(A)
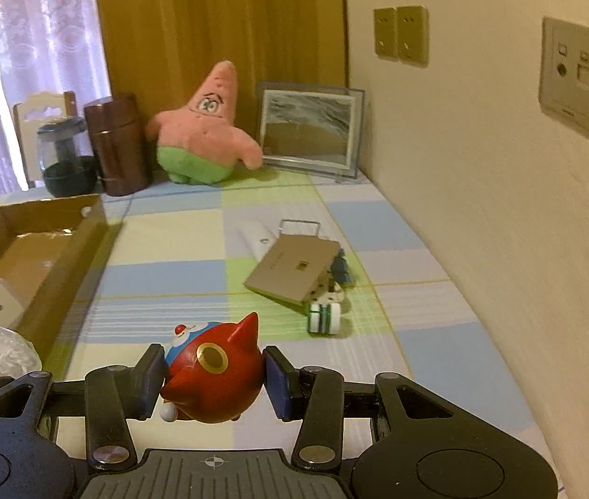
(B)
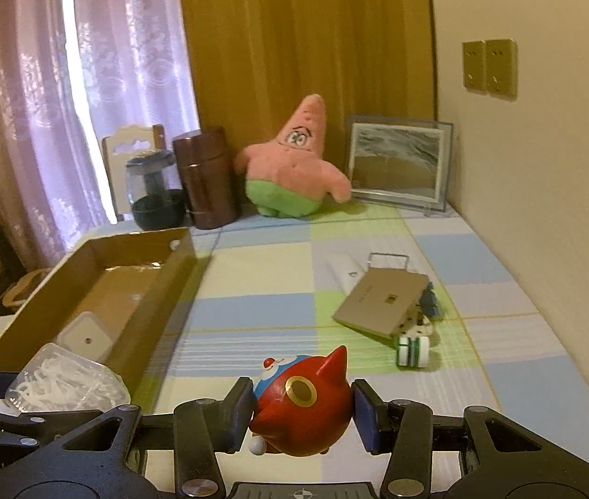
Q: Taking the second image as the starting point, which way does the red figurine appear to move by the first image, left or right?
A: Left
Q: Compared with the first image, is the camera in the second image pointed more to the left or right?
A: Left
